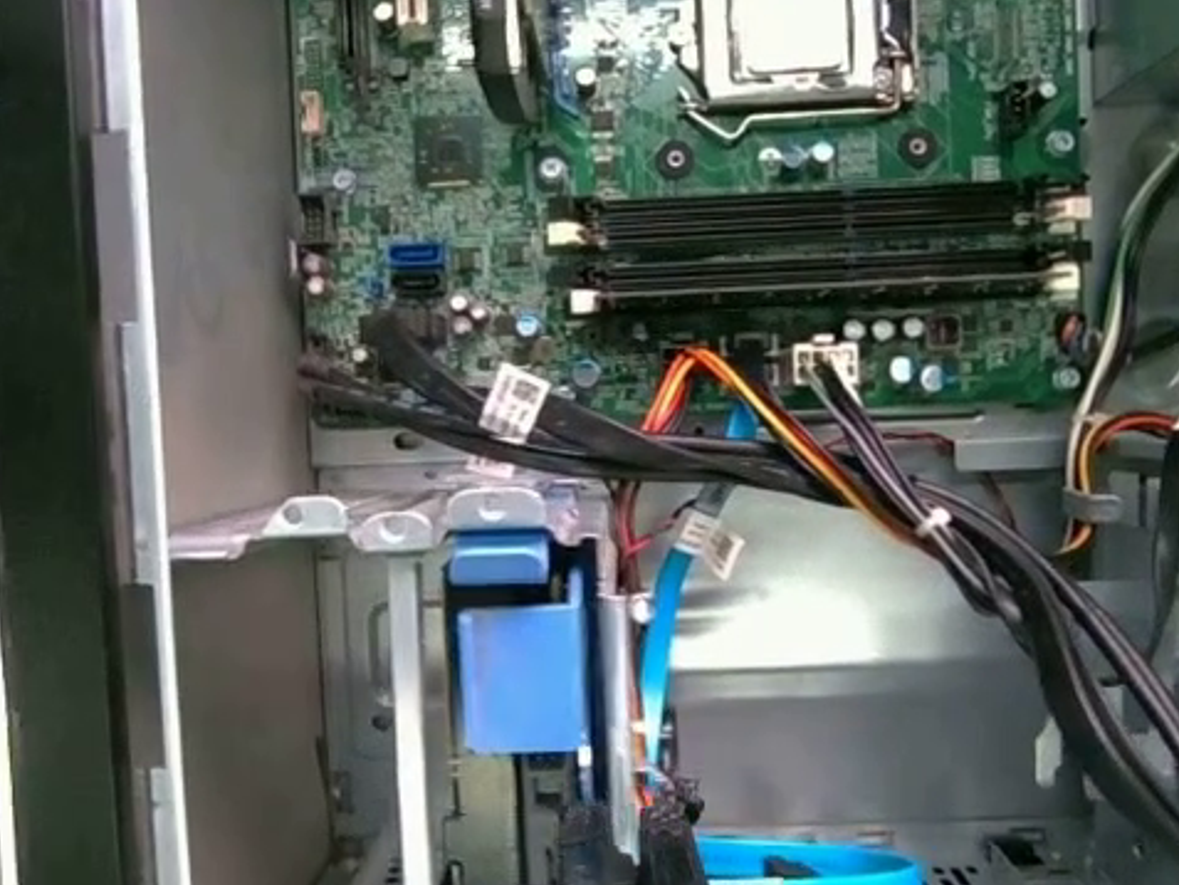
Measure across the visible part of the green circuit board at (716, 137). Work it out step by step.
Physical size ~ 24.2 cm
Opposite edges: (300, 137), (1078, 137)
Size in pixels = 1078 - 300 = 778 px
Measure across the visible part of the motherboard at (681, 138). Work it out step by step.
Physical size ~ 24.4 cm
Opposite edges: (297, 138), (1081, 138)
Size in pixels = 1081 - 297 = 784 px
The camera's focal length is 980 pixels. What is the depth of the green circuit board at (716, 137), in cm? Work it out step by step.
Distance = focal length * physical size / size in pixels = 980 * 24.2 / 778 = 30.5 cm
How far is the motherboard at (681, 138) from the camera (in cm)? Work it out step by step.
Distance = focal length * physical size / size in pixels = 980 * 24.4 / 784 = 30.5 cm
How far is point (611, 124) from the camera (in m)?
0.305
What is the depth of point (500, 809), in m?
0.180
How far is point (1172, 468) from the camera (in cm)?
24.1
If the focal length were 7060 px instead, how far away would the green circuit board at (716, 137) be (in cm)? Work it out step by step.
Distance = focal length * physical size / size in pixels = 7060 * 24.2 / 778 = 219.6 cm
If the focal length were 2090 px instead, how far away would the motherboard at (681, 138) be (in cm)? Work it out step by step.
Distance = focal length * physical size / size in pixels = 2090 * 24.4 / 784 = 65.0 cm
